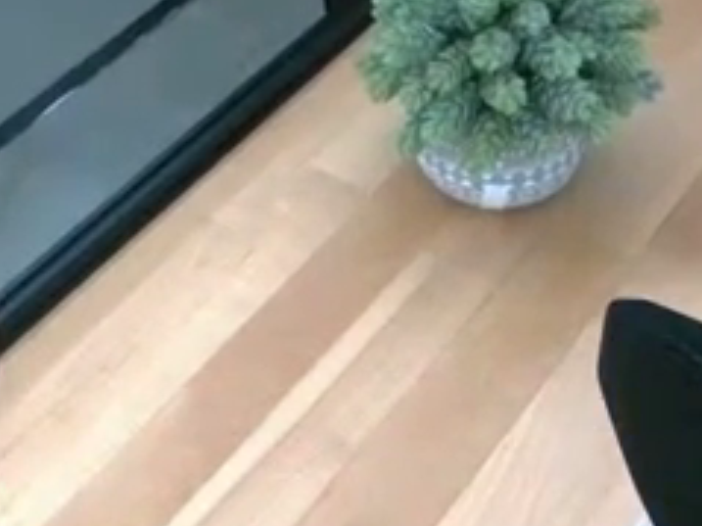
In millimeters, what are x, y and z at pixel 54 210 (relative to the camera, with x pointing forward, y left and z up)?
(1943, 629, 110)

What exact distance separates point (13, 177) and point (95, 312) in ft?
5.379

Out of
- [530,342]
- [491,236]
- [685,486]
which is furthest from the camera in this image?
[491,236]

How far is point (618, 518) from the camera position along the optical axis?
1.404 feet

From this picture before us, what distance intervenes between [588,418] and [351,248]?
156 millimetres

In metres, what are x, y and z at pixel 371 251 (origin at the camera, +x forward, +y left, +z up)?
(0.542, -0.009, 0.008)

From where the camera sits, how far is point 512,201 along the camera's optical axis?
0.538m

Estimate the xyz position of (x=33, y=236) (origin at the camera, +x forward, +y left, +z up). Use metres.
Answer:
(1.899, 0.659, 0.053)

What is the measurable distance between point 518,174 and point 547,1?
9.0 centimetres

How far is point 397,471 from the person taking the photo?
1.473 feet

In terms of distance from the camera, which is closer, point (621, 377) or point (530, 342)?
point (621, 377)

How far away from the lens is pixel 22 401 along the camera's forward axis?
1.616 ft

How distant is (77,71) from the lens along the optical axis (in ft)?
7.478

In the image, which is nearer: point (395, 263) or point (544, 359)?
point (544, 359)

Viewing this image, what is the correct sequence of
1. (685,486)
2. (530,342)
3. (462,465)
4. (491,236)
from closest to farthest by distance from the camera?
1. (685,486)
2. (462,465)
3. (530,342)
4. (491,236)

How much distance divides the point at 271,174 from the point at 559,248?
0.579ft

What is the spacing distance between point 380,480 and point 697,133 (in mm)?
285

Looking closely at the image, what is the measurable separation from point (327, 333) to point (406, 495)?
99 millimetres

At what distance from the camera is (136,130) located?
6.870ft

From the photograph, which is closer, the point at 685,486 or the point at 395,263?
the point at 685,486

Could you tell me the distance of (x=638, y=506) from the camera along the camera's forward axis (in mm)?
431

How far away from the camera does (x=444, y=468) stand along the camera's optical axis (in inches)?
17.66

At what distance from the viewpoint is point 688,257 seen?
518 mm
